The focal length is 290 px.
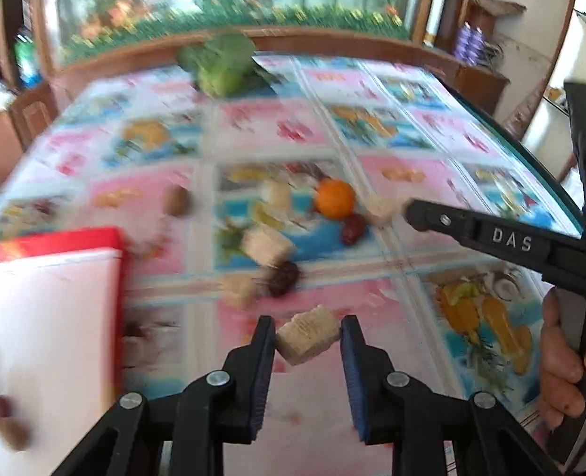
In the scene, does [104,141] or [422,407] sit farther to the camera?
[104,141]

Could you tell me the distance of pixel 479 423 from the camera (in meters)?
0.05

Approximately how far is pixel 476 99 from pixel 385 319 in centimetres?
162.2

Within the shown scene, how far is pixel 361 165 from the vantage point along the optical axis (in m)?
0.29

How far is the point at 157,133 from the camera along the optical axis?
0.32 m

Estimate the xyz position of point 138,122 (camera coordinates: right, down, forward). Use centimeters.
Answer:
(-21.6, -16.4, 34.2)

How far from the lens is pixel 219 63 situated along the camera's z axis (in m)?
0.35

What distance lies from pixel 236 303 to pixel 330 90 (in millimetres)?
395

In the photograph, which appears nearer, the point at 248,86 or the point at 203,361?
the point at 203,361

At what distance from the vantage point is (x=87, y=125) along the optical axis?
0.34 meters

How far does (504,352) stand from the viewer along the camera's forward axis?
15.7 cm

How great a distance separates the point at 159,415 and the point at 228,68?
420 mm

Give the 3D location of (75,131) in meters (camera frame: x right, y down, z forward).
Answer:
(-0.337, -0.169, 0.332)

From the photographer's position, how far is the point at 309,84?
1.453ft

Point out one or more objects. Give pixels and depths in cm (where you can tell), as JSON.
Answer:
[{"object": "beige block", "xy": [308, 337], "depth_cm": 10.4}, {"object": "red tray", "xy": [33, 240]}]

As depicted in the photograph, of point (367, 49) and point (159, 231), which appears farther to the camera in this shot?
point (367, 49)

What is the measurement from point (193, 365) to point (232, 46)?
40.3 centimetres

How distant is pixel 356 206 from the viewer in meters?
0.24
